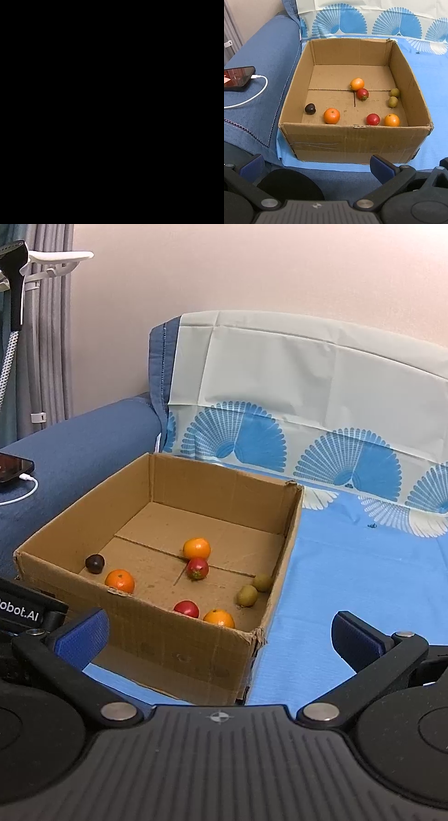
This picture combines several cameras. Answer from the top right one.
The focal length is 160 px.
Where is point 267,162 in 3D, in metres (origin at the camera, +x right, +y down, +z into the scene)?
(-0.144, 0.108, 0.313)

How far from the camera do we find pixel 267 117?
0.349 meters

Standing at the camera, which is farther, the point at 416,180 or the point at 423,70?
the point at 423,70

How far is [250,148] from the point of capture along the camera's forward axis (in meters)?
0.272

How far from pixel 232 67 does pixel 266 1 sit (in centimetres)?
66.4

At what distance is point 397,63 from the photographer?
45.3cm

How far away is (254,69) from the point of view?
33.9 centimetres

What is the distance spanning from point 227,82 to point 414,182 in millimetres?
382

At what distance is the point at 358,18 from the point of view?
26.31 inches

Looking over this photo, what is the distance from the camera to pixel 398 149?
0.983 feet

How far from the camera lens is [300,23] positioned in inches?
26.48

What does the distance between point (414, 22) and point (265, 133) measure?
81.1 centimetres

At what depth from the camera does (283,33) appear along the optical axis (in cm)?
55.0

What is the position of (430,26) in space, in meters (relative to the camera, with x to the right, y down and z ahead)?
(0.505, -0.443, 0.652)

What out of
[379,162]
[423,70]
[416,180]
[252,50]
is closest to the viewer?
[416,180]

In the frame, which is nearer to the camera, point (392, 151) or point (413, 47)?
point (392, 151)

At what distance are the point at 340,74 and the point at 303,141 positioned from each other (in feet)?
0.951

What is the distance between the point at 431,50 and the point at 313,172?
28.99 inches

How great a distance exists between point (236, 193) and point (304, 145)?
0.247 m

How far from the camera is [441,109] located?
1.410 ft

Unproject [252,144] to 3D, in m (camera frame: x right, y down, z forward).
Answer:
(-0.161, 0.063, 0.280)

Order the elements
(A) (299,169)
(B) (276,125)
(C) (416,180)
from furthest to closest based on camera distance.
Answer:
(B) (276,125) → (A) (299,169) → (C) (416,180)

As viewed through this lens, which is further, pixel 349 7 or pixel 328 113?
pixel 349 7
